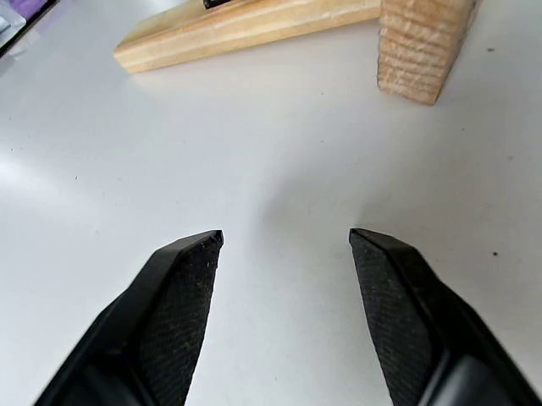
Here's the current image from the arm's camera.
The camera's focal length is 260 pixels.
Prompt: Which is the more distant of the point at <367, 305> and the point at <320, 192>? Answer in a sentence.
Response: The point at <320, 192> is farther.

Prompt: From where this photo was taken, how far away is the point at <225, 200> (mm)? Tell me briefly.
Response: Somewhere near 136 millimeters.

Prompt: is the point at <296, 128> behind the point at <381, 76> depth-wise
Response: yes

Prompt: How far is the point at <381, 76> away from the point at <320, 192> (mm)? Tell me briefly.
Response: About 61 millimeters, straight-line.

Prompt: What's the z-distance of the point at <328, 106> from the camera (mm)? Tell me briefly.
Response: About 139 millimeters from the camera.

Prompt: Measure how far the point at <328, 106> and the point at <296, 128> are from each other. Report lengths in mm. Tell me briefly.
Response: Best guess: 20 millimeters.

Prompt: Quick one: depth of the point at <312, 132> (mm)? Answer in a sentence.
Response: It's 135 millimeters away.

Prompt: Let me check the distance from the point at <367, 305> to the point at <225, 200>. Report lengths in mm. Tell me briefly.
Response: Roughly 88 millimeters in a straight line.

